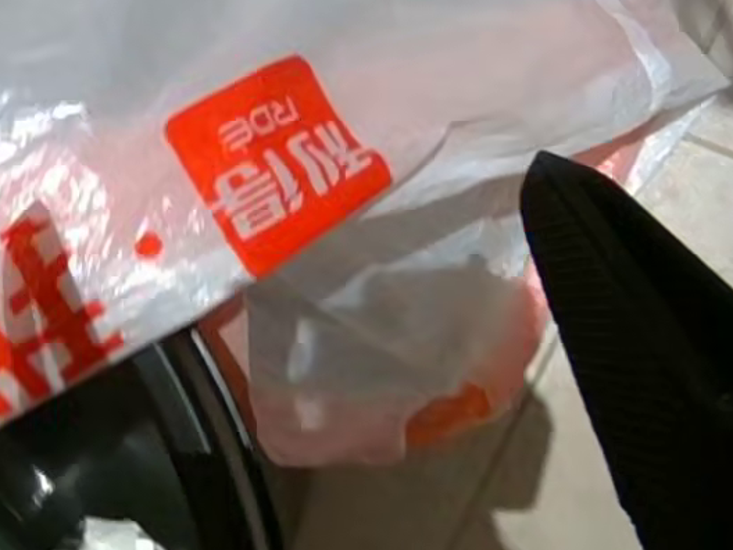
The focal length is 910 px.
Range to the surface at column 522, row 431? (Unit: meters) 0.467
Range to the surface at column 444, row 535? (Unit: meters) 0.470
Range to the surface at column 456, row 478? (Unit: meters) 0.471
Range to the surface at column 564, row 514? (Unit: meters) 0.461
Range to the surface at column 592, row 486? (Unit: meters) 0.460
